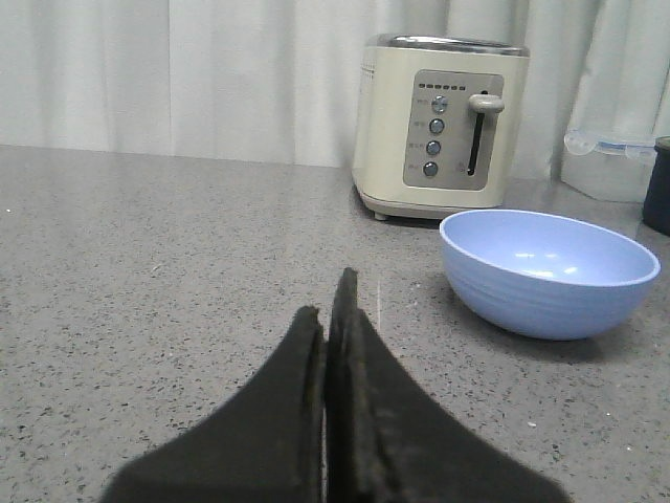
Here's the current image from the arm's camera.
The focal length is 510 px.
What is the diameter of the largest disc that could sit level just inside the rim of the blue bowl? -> About 5.0 in
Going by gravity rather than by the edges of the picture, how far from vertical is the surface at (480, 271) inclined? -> About 11 degrees
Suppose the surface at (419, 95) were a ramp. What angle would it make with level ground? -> About 89 degrees
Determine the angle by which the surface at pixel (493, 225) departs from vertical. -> About 25 degrees
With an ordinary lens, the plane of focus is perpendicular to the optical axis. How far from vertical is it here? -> About 22 degrees
